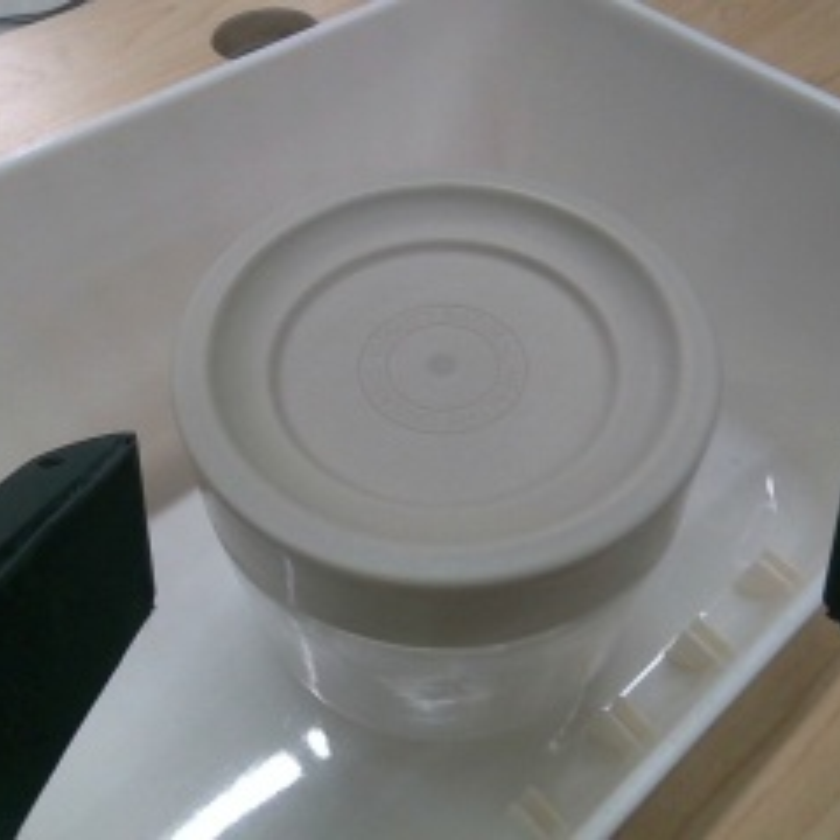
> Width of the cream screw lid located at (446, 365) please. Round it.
about 0.07 meters
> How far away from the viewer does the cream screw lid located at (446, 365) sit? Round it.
about 0.11 meters
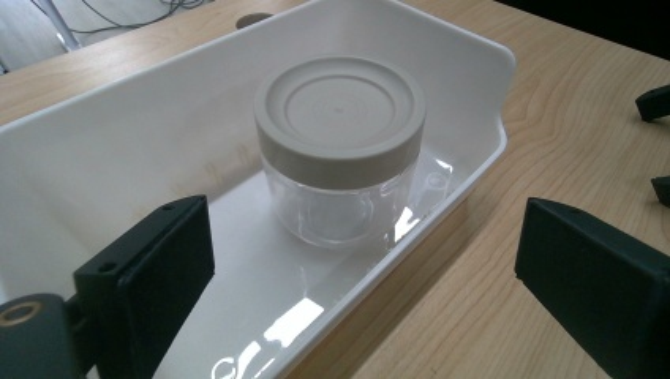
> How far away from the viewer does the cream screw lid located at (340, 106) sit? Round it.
about 0.16 meters
